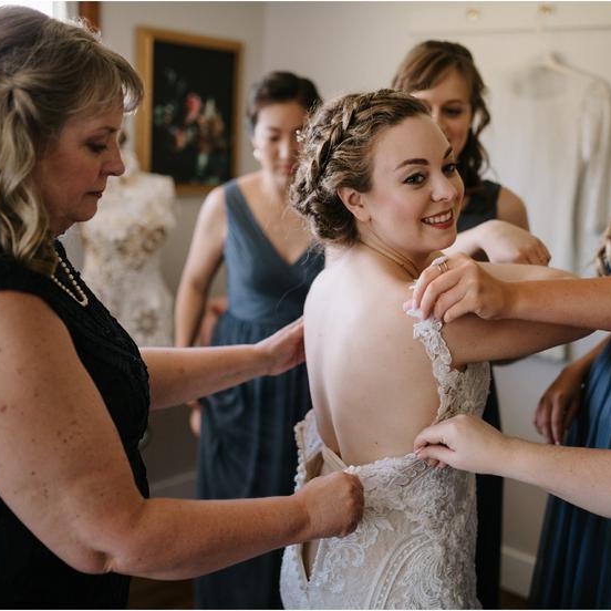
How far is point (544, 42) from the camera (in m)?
3.00
